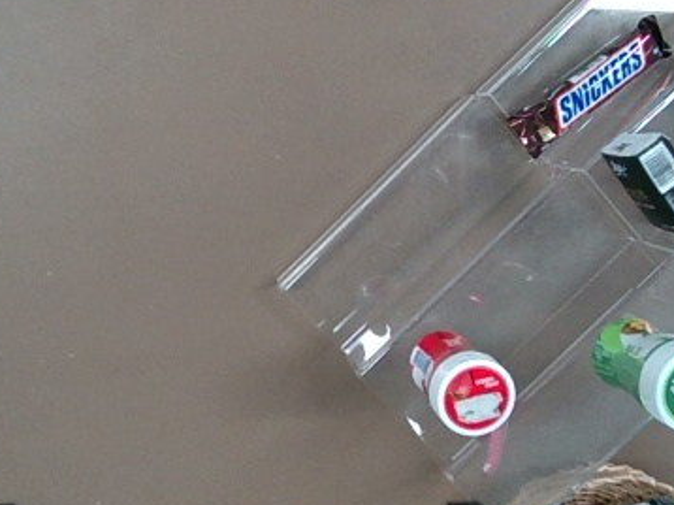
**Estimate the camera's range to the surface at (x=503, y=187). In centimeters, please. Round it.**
63 centimeters.

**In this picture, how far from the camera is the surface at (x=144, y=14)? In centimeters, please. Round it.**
58 centimeters.

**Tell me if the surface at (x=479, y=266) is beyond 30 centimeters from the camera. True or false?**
True.

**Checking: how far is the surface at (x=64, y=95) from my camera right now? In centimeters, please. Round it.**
58 centimeters.

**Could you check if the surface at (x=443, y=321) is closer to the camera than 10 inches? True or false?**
False.

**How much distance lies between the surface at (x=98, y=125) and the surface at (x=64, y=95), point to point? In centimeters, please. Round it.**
3 centimeters.

